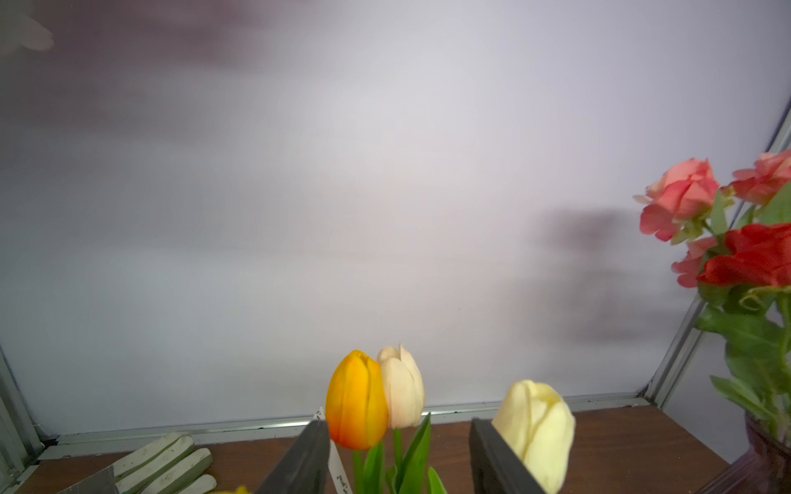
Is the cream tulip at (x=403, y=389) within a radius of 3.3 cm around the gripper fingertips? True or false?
false
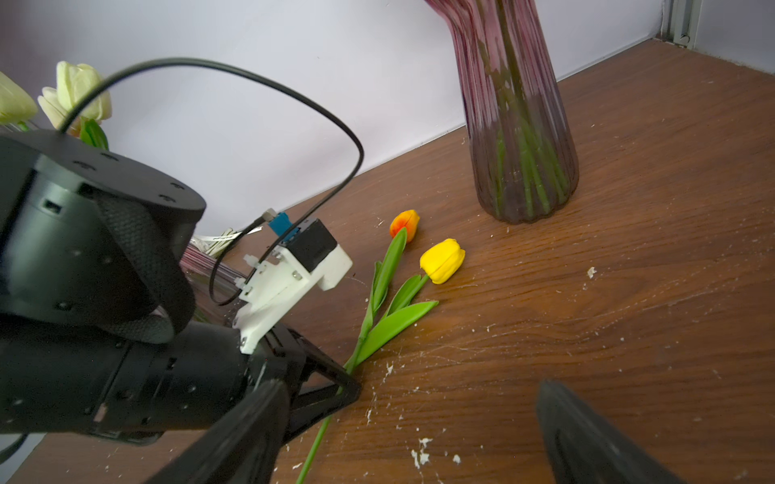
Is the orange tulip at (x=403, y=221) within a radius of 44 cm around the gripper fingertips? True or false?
true
